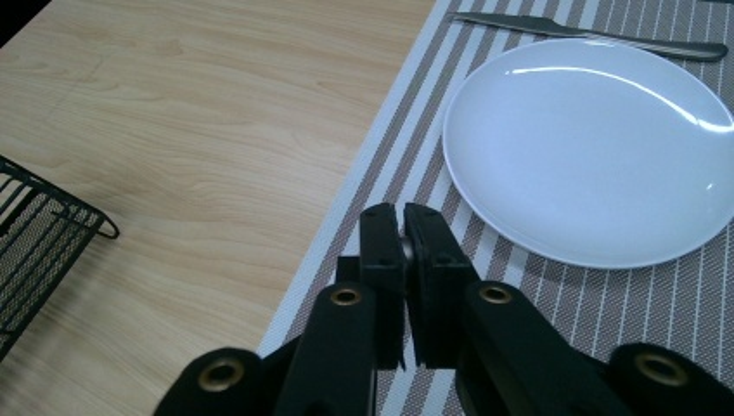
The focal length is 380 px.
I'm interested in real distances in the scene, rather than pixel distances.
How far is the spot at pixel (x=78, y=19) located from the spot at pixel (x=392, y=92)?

about 0.420 metres

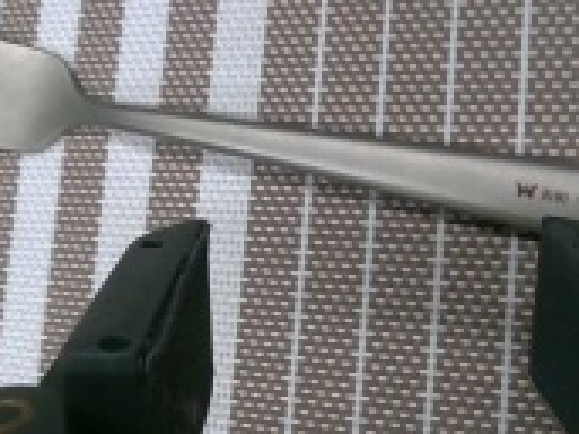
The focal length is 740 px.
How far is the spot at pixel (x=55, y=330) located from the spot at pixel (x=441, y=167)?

about 0.088 metres

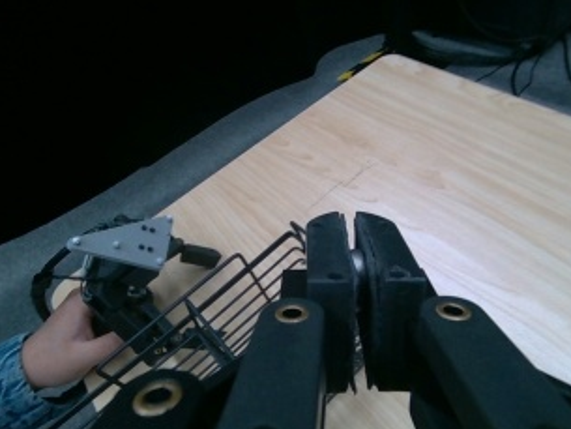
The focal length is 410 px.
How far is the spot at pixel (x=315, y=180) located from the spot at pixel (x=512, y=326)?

about 0.269 metres

